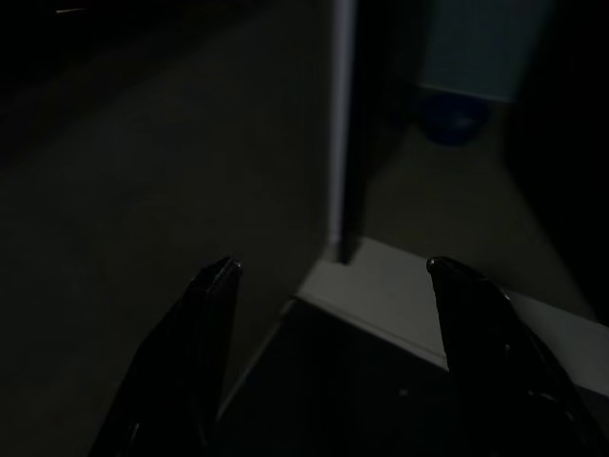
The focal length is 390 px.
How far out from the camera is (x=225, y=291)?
98 mm

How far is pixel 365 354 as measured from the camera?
3.176 ft

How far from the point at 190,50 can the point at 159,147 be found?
0.347 ft

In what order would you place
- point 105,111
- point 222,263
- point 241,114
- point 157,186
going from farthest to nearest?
point 241,114
point 157,186
point 105,111
point 222,263

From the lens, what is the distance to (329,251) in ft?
3.76

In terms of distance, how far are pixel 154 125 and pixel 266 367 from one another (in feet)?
2.32

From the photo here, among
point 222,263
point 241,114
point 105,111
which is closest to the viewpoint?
point 222,263

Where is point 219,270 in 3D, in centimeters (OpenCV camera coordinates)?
(-2.3, 1.1, 10.0)

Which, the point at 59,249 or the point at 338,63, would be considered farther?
the point at 338,63

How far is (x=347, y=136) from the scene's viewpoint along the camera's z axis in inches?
34.45

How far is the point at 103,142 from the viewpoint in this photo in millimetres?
350

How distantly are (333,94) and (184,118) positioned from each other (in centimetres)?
44.1

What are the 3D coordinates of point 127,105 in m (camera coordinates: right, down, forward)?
(-0.168, -0.113, 0.358)

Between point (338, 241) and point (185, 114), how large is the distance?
719 millimetres

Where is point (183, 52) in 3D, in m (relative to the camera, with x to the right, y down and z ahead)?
(-0.129, -0.179, 0.396)

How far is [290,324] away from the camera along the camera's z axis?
1.01 metres

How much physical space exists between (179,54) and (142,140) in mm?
95

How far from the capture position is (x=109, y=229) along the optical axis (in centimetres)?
39.5

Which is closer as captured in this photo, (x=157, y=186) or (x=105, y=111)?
(x=105, y=111)

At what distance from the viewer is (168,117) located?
1.348 ft

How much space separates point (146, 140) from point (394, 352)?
80.2 centimetres

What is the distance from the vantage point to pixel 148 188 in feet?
1.39

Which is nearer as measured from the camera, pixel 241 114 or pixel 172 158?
pixel 172 158
